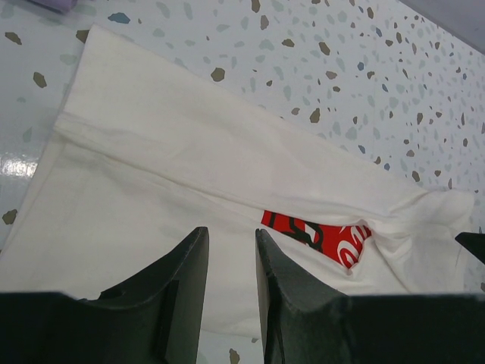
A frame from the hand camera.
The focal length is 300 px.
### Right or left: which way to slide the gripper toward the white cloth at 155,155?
Should be left.

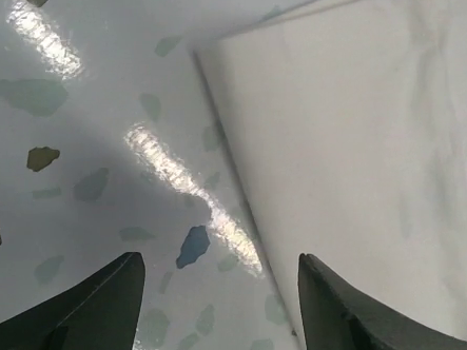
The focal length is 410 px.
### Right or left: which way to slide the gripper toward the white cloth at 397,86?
Should be right.

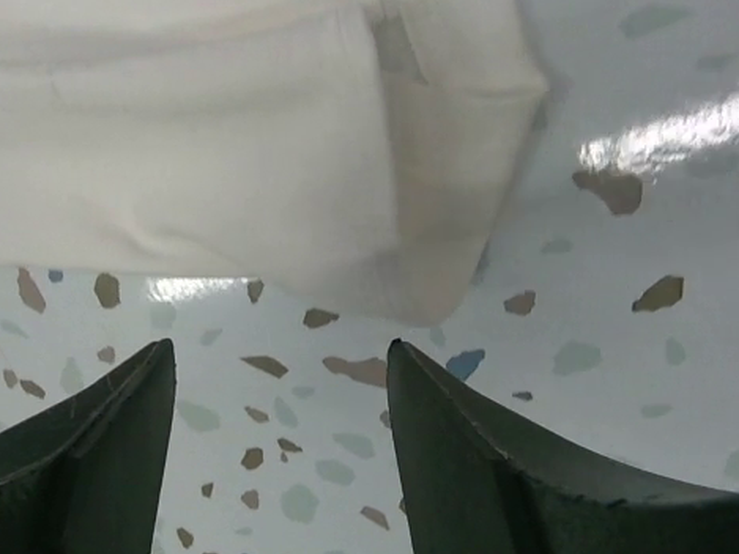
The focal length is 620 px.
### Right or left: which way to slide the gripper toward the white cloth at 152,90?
Should be left.

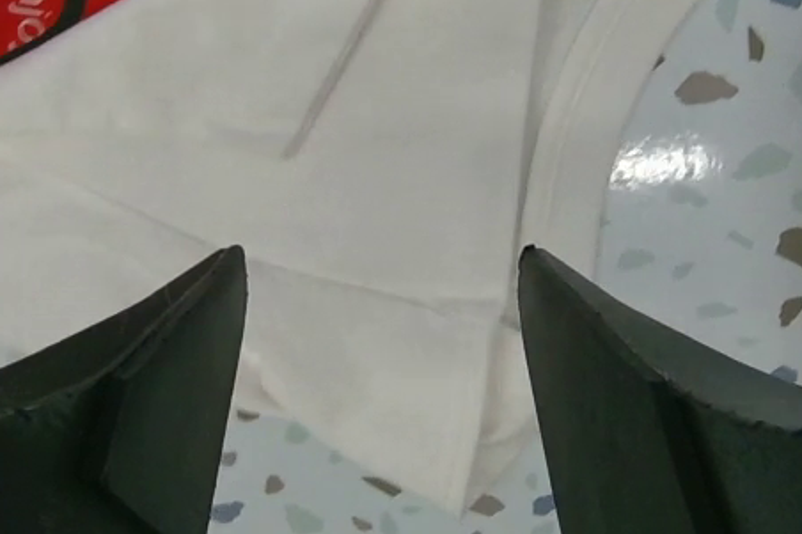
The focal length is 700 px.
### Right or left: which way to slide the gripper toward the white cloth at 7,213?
Should be left.

